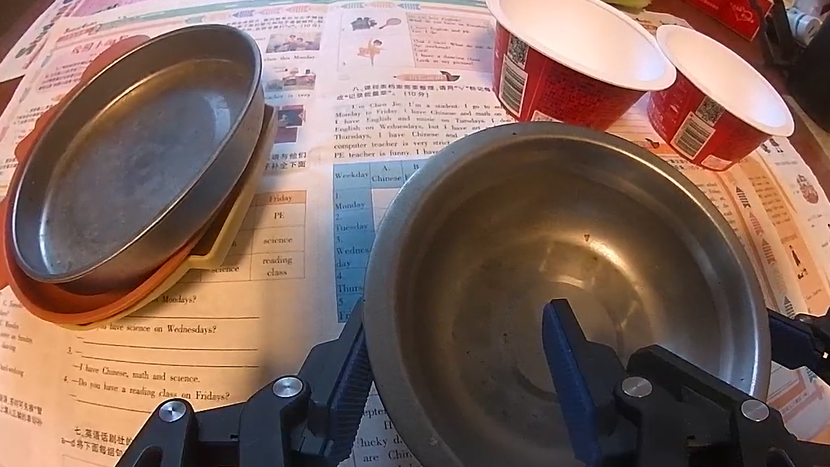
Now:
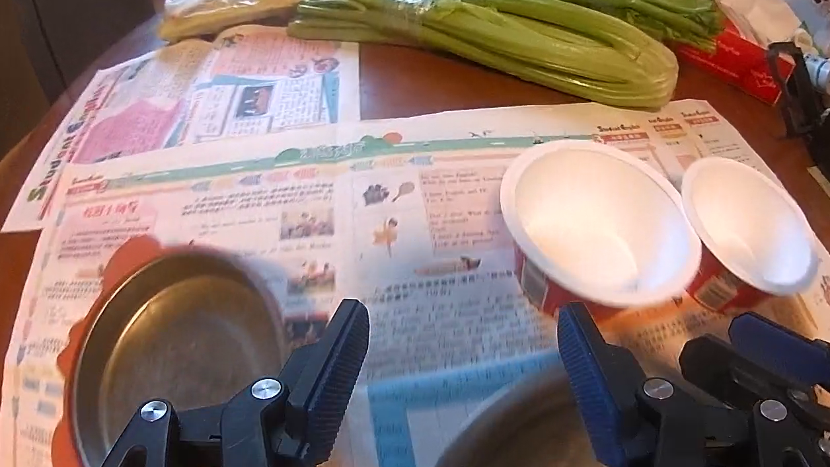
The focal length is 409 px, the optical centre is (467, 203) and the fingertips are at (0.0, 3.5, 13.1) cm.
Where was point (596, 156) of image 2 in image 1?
out of view
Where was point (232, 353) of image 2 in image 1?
[200, 115]
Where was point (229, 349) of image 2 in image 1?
[198, 112]
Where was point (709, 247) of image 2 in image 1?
[683, 73]
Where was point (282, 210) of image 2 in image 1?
[271, 32]
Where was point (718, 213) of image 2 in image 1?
[693, 59]
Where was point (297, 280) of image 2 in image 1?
[276, 81]
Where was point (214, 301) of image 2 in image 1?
[192, 78]
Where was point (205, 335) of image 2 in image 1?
[175, 106]
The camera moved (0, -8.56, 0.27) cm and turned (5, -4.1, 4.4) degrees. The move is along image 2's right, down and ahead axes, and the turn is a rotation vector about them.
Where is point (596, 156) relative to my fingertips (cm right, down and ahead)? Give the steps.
In image 1: out of view, so can't triangulate
Depth ≈ 22.8 cm
Right of the camera ≈ 7.5 cm
Down from the camera ≈ -2.7 cm
From the fingertips = (right, down, depth) - fingertips = (7.5, -2.7, 22.8) - (0.0, 3.5, 13.1) = (7.5, -6.2, 9.7) cm
Would the fingertips close on that exact spot? no
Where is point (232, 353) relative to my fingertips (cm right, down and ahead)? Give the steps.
In image 1: (200, 115)
Lens distortion: too large to triangulate
Depth ≈ 15.6 cm
Right of the camera ≈ -10.8 cm
Down from the camera ≈ 6.9 cm
From the fingertips = (right, down, depth) - fingertips = (-10.8, 6.9, 15.6) - (0.0, 3.5, 13.1) = (-10.8, 3.4, 2.5) cm
Would the fingertips close on that exact spot? no
